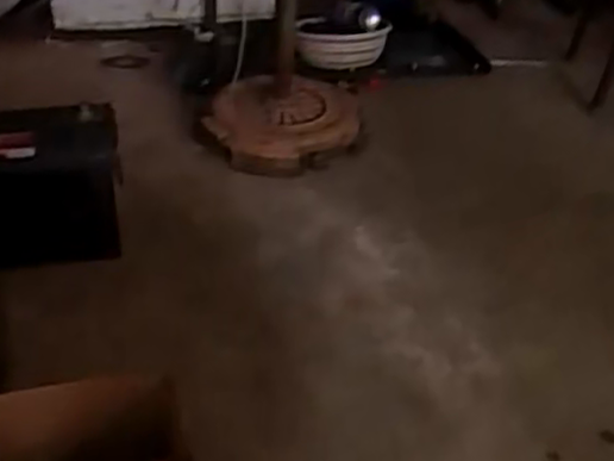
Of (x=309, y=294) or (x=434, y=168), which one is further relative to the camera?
(x=434, y=168)

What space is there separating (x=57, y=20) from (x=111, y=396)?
51.97 inches

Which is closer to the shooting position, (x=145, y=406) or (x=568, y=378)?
(x=145, y=406)

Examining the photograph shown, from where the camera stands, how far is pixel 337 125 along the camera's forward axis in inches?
68.60

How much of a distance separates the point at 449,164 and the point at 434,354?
1.520 ft

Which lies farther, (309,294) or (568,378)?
(309,294)

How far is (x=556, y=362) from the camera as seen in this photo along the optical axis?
1285 mm

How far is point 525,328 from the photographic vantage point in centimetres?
132.6

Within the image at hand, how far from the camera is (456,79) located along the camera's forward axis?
84.31 inches

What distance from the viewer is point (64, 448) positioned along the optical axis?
40.78 inches

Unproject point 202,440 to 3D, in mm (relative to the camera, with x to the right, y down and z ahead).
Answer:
(-137, 276, 1121)

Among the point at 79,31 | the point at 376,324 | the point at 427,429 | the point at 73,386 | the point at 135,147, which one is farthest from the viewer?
the point at 79,31

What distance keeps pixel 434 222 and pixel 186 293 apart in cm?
46.3

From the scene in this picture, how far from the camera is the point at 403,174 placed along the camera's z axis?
1595 millimetres

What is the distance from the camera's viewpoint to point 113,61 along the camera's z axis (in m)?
2.06

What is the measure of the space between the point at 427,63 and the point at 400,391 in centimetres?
108.9

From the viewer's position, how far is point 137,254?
147.7 centimetres

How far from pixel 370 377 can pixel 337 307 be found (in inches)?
6.61

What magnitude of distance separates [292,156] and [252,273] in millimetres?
336

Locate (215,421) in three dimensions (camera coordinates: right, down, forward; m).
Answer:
(-0.123, 0.257, 1.147)

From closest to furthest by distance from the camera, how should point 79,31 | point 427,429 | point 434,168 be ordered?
point 427,429
point 434,168
point 79,31

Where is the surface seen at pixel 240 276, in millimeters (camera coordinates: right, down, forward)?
(-111, 78, 1430)

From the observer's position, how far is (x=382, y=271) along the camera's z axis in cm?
145.2
